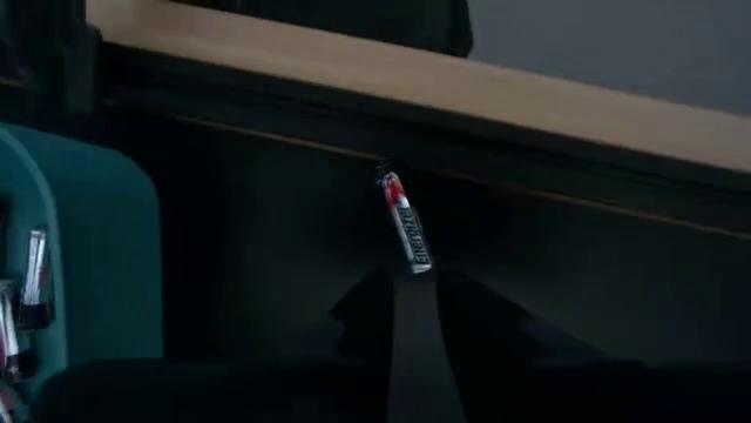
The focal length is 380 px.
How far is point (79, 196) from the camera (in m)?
0.11
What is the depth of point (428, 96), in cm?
13.1
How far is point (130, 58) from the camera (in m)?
0.13
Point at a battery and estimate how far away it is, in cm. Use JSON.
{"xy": [400, 207], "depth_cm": 14.0}
